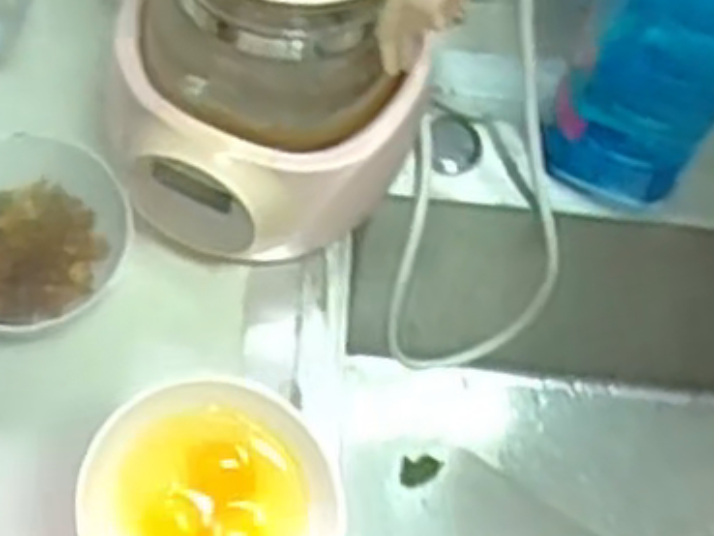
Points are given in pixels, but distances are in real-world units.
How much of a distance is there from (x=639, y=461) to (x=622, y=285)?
4.74 inches

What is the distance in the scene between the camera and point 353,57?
630mm

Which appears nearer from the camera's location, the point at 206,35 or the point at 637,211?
the point at 206,35

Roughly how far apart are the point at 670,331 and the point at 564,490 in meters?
0.133

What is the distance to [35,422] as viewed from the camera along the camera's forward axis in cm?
64.9

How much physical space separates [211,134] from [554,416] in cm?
39.3

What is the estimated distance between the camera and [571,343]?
0.916 meters

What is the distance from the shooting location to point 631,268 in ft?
3.002

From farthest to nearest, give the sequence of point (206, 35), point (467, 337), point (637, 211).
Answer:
point (467, 337) > point (637, 211) > point (206, 35)

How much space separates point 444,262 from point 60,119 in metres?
0.265

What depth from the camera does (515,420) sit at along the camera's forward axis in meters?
0.897

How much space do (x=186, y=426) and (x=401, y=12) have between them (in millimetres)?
208

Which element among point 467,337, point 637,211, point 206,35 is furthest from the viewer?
point 467,337

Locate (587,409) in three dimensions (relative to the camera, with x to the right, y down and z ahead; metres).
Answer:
(0.154, 0.097, 0.917)

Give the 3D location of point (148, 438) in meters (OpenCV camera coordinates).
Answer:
(-0.094, 0.077, 0.573)

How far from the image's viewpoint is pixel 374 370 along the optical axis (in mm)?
911

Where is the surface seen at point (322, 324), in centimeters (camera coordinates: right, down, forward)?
(-2.0, 3.0, 70.1)

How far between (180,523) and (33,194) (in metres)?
0.208

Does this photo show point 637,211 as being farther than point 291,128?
Yes

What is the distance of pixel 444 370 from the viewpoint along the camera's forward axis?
0.897m

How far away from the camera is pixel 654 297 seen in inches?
36.33

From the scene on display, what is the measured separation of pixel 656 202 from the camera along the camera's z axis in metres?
0.747

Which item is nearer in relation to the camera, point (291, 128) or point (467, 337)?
point (291, 128)
